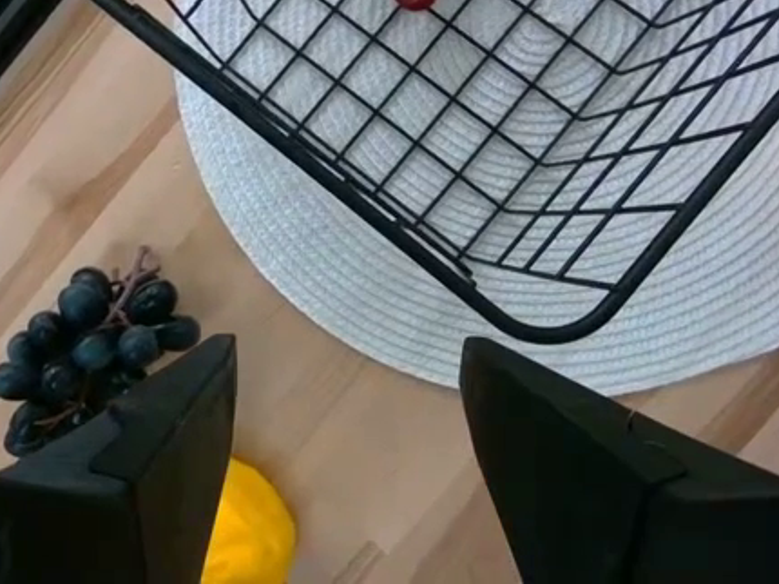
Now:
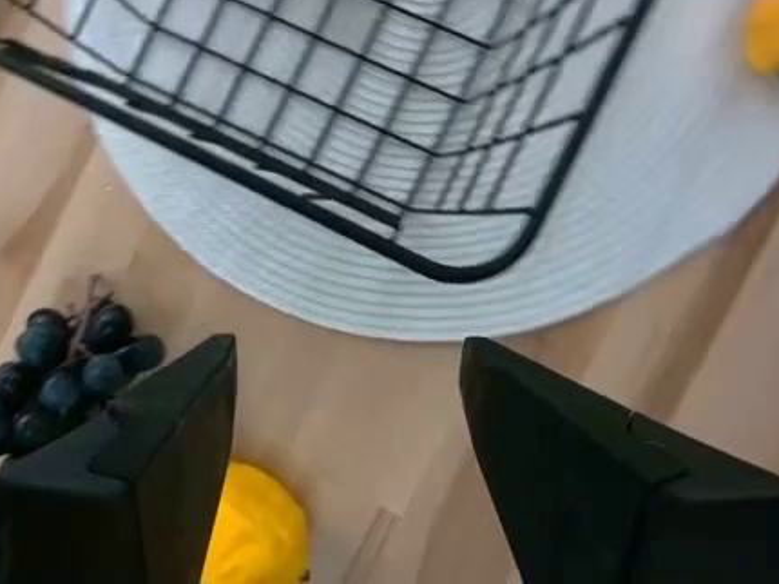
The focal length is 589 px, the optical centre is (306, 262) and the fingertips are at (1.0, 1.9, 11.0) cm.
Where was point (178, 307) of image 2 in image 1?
[218, 296]
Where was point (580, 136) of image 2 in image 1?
[683, 227]
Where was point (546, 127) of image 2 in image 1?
[639, 210]
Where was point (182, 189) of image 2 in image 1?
[249, 184]
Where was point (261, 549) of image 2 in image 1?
[251, 552]
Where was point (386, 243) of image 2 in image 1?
[463, 285]
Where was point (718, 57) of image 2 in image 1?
out of view
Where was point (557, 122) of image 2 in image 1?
[652, 207]
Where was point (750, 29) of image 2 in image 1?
out of view
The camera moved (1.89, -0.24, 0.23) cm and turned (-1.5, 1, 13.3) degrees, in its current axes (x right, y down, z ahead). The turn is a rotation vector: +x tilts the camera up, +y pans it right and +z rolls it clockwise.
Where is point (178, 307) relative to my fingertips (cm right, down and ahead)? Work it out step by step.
In image 1: (218, 296)
Lens distortion: small
Without the rotation = (218, 296) rotated by (1.5, -1, -13.3) degrees = (216, 301)
Shift in x = 216 - 178 = 38 px
Pixels from centre = 216 - 306 = -90 px
Depth = (focal length * move right - pixels from centre * move ahead) / shift = (589 * 1.89 - (-90) * 0.23) / 38 = (1113.21 - (-20.7)) / 38 = 1133.91 / 38 = 29.8 cm
Right of the camera = (x - centre x) * depth / focal length = (178 - 306) * 29.8 / 589 = -6.5 cm
Down from the camera = (y - centre y) * depth / focal length = (307 - 262) * 29.8 / 589 = 2.3 cm
Offset = (right, down, depth) - fingertips = (-6.5, 2.3, 29.8) - (1.0, 1.9, 11.0) = (-7.5, 0.4, 18.8) cm
Between the fingers? no
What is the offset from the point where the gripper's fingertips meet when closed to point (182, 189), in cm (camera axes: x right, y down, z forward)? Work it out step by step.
In image 1: (249, 184)
Lens distortion: small
Without the rotation = (249, 184) rotated by (1.5, -1, -13.3) degrees = (220, 185)
Shift in x = 220 - 182 = 38 px
Pixels from centre = 220 - 306 = -86 px
Depth = (focal length * move right - pixels from centre * move ahead) / shift = (589 * 1.89 - (-86) * 0.23) / 38 = (1113.21 - (-19.78)) / 38 = 1132.99 / 38 = 29.8 cm
Right of the camera = (x - centre x) * depth / focal length = (182 - 306) * 29.8 / 589 = -6.3 cm
Down from the camera = (y - centre y) * depth / focal length = (189 - 262) * 29.8 / 589 = -3.7 cm
Offset = (right, down, depth) - fingertips = (-6.3, -3.7, 29.8) - (1.0, 1.9, 11.0) = (-7.3, -5.6, 18.8) cm
Between the fingers? no
